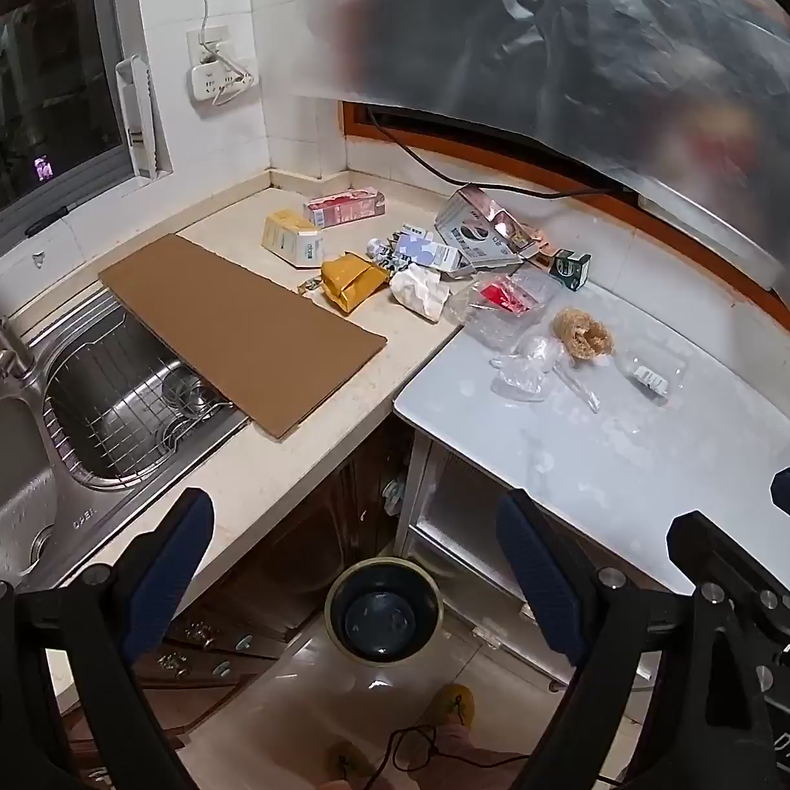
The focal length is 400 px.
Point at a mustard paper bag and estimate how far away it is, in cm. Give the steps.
Location: (352, 279)
Edges: (325, 296), (371, 262)
Apparent size = √((371 − 325)² + (296 − 262)²) = 57 px
Actual size ≈ 6.9 cm
Distance = focal length × actual size / apparent size = 400 × 6.9 / 57 = 48.4 cm
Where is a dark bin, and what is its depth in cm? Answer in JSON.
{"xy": [384, 615], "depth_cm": 82.5}
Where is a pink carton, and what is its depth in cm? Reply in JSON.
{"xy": [344, 205], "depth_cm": 60.3}
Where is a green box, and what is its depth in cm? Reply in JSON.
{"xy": [572, 269], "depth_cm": 48.3}
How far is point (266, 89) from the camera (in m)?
0.60
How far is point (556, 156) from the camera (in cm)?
44.9
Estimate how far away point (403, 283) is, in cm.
44.6
